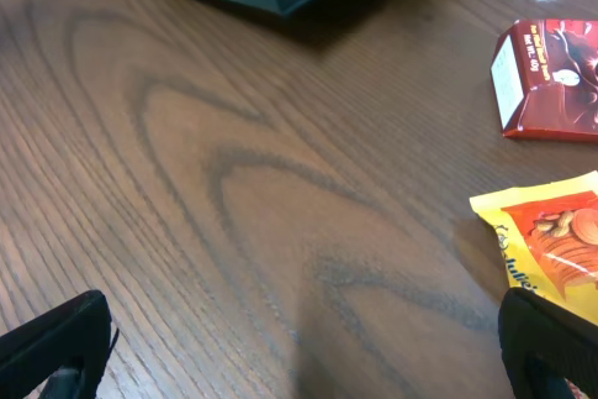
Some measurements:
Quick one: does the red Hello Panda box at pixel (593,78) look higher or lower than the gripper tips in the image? In the image, the red Hello Panda box at pixel (593,78) appears higher than the gripper tips.
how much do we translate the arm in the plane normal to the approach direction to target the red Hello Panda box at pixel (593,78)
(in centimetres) Approximately 15.7 cm to the right and 3.0 cm up.
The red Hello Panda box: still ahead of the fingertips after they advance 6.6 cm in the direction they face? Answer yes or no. yes
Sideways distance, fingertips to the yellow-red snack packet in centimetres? I'd say 11.9 cm to the right.
